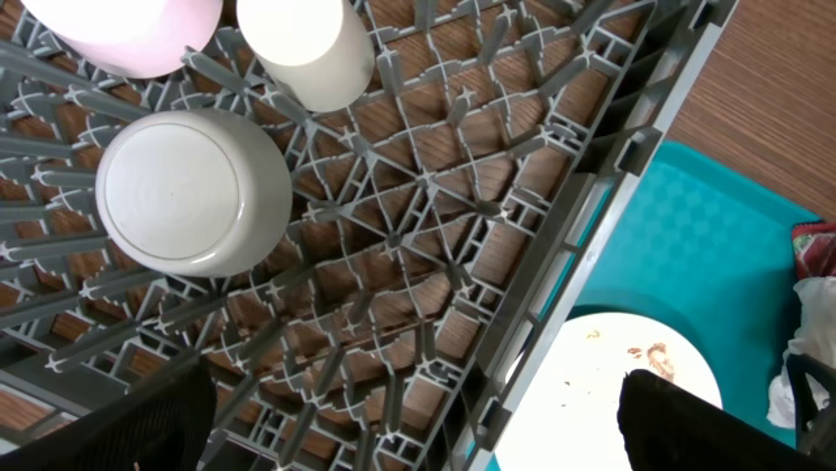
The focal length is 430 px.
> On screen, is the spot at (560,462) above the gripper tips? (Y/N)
N
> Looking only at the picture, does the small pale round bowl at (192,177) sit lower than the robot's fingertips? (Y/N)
N
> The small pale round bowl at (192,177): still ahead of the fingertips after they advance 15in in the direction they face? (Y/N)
N
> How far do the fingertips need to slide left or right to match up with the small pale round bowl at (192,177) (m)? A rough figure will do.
left: 0.13m
